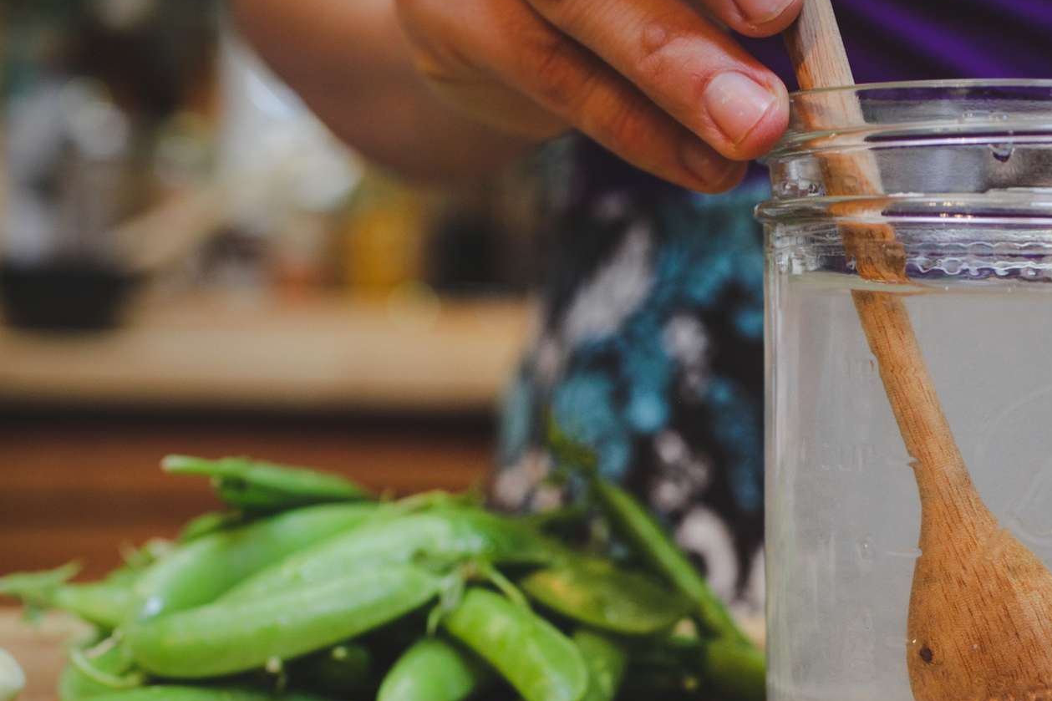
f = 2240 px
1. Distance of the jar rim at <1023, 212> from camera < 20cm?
No.
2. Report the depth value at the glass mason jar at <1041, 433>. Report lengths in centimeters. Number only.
35.4
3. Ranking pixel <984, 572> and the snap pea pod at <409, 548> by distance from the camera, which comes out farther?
snap pea pod at <409, 548>
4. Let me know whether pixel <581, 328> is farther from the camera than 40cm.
Yes.
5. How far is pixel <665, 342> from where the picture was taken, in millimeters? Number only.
554
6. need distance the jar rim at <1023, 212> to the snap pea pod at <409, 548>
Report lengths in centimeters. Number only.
16.0
